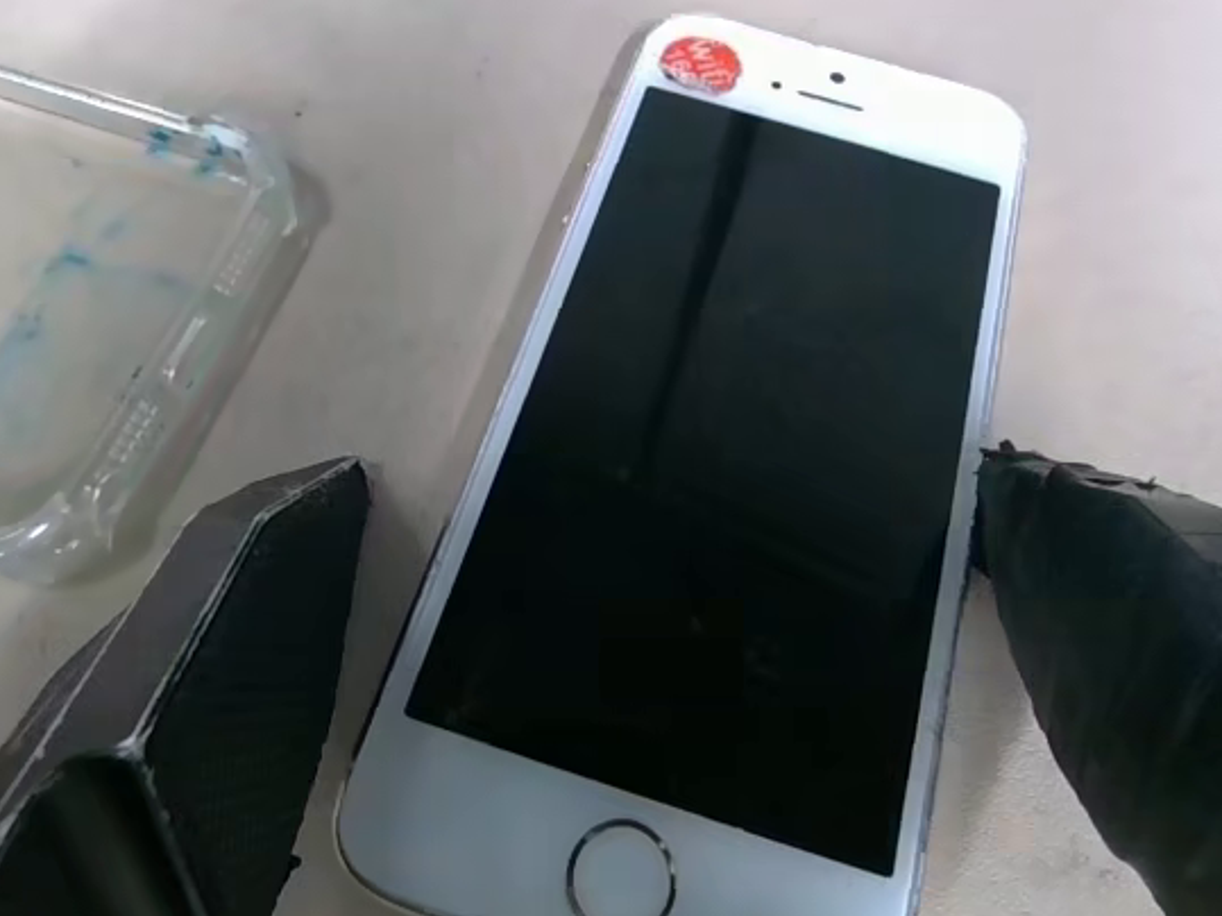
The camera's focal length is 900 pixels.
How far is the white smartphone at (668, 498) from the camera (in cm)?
9.8
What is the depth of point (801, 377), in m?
0.104
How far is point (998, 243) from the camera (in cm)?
11.6
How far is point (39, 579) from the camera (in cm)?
9.3
